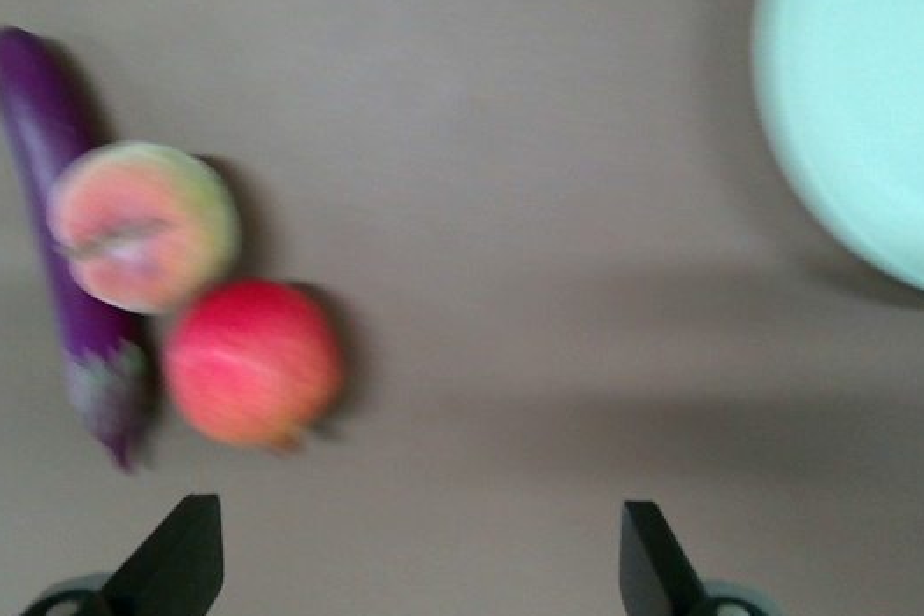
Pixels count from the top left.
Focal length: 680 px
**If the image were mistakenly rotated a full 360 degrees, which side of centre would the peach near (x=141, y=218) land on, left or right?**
Left

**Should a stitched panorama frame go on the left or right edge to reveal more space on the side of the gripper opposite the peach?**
Right

